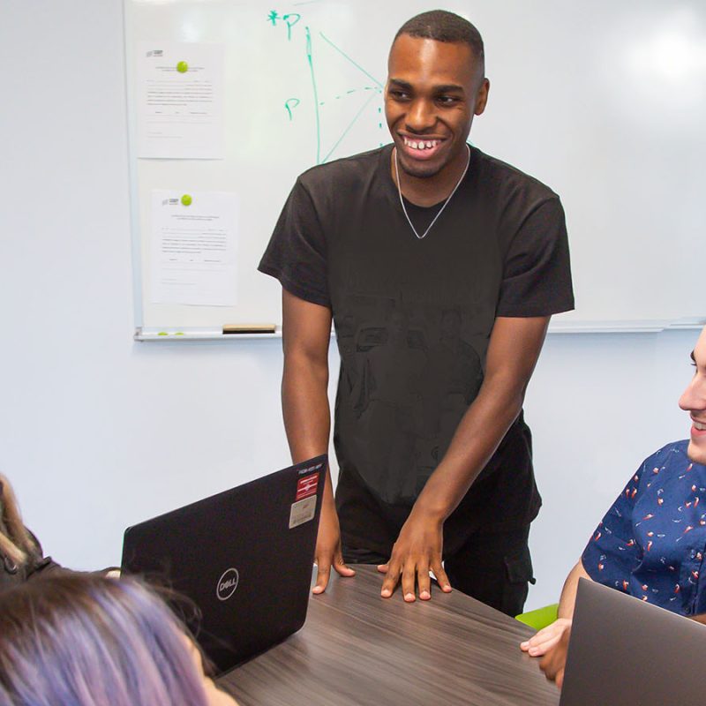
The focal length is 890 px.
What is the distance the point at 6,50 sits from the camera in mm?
2471

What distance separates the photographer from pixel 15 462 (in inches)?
104

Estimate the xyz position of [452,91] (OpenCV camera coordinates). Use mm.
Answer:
(187, -492, 1672)

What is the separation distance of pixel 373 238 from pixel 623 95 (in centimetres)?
144

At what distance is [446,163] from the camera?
174cm

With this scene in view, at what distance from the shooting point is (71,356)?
263 cm

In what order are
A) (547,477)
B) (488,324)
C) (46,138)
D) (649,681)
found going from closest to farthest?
(649,681) < (488,324) < (46,138) < (547,477)

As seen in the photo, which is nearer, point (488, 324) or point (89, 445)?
point (488, 324)

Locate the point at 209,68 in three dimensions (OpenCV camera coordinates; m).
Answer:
(-0.41, -0.81, 2.54)

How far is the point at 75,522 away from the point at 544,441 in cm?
152

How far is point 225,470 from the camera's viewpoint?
278 centimetres

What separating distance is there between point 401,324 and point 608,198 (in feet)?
4.52

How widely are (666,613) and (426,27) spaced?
1.15 metres

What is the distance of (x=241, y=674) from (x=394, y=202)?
97 cm

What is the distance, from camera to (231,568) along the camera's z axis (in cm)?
120

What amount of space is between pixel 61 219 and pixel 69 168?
15cm

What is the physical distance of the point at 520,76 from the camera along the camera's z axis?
8.96ft

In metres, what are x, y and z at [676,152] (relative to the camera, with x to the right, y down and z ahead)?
(1.06, -0.66, 2.91)

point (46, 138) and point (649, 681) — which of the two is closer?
point (649, 681)

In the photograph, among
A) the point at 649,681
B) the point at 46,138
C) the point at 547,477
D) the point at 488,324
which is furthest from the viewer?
the point at 547,477

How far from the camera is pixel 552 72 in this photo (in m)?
2.75

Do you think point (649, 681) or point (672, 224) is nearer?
point (649, 681)

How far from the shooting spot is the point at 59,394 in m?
2.64
